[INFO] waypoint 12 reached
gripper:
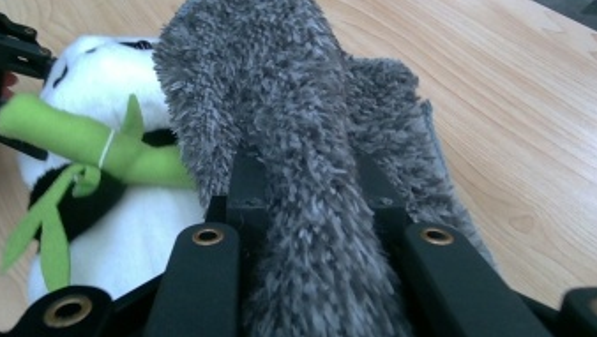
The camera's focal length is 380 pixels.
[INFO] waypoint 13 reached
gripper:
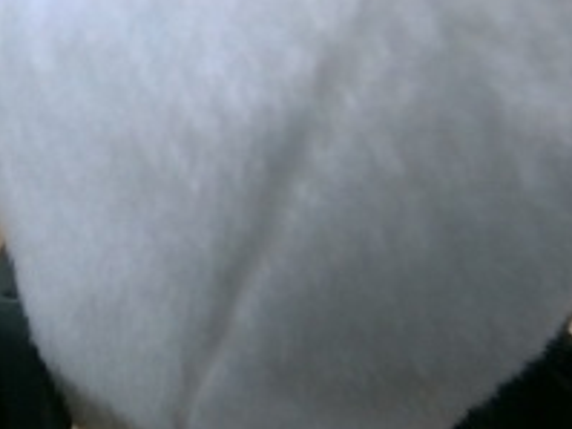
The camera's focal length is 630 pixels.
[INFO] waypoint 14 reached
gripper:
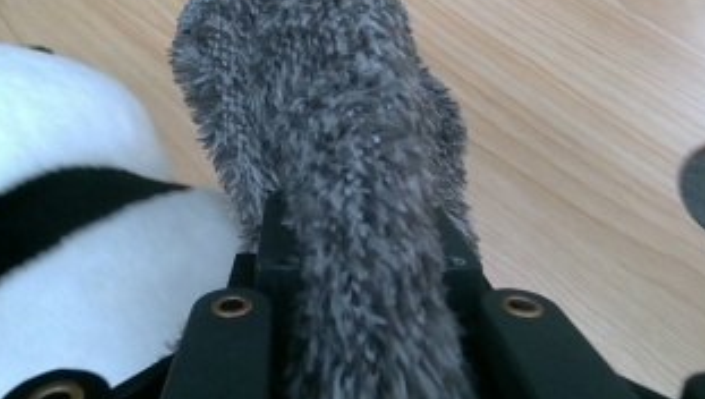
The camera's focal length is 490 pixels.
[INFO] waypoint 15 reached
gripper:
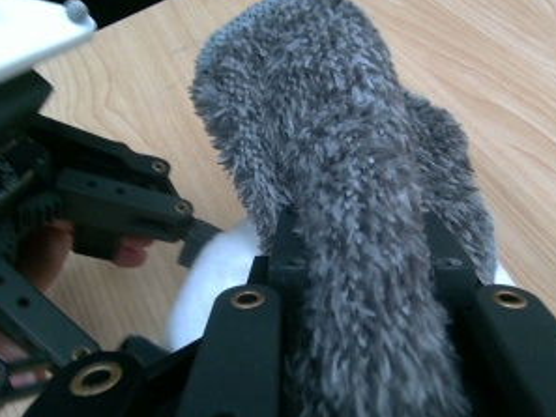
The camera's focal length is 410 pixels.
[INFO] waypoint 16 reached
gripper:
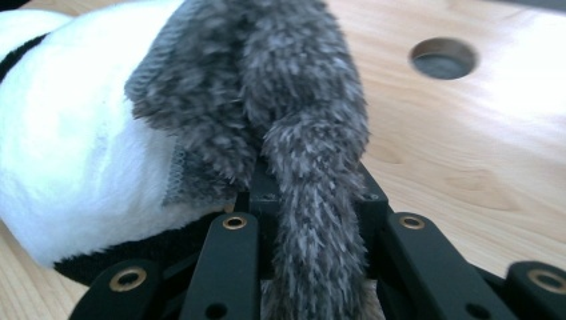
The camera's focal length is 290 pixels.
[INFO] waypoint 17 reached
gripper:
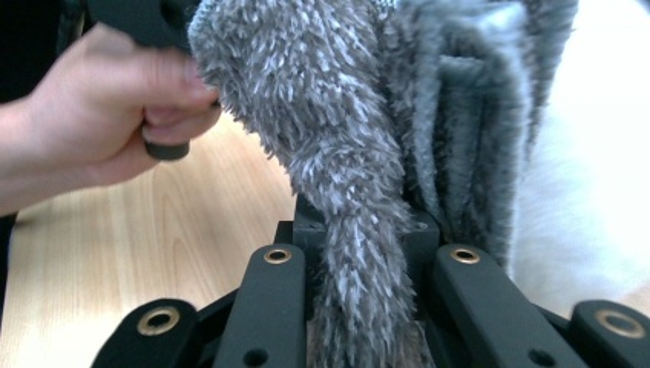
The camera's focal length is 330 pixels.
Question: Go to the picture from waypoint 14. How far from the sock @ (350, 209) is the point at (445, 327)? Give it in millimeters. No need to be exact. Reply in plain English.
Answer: They're about 23mm apart.

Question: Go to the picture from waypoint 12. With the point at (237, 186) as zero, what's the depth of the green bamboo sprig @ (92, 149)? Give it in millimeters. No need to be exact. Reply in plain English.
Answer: The gap is 48mm.

